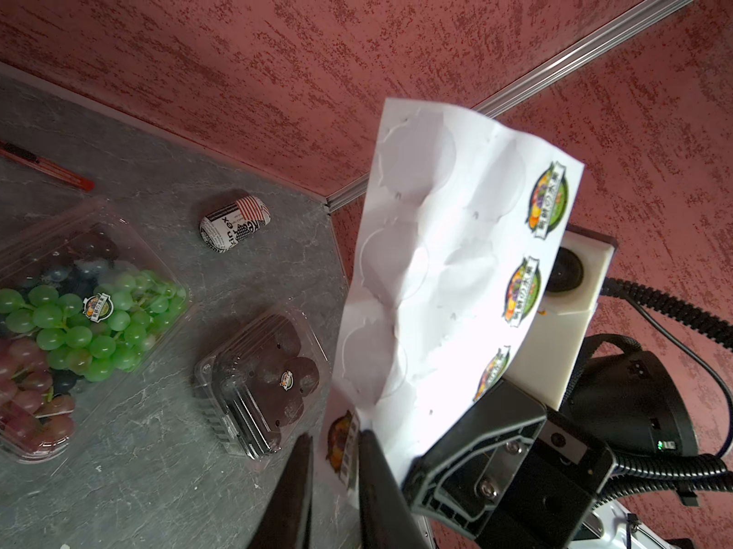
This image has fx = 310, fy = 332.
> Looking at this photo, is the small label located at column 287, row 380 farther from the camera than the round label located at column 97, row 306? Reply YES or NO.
YES
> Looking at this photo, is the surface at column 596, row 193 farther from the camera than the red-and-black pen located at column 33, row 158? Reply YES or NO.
YES
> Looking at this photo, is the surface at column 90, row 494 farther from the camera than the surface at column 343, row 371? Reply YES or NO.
YES
